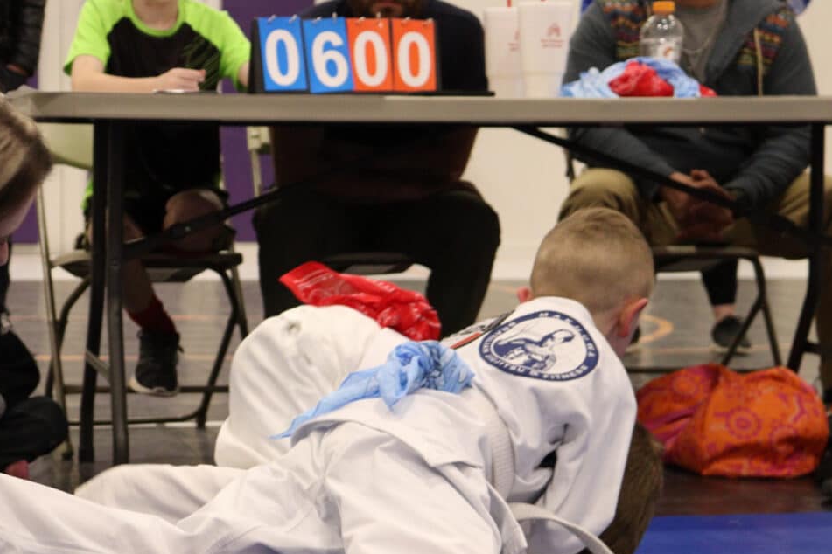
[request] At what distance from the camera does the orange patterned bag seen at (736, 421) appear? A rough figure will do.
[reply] 13 feet from the camera.
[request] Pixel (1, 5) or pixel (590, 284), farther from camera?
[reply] That's pixel (1, 5).
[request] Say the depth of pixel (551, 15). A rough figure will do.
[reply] Estimated at 13 feet.
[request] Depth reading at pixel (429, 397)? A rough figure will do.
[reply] Approximately 9 feet.
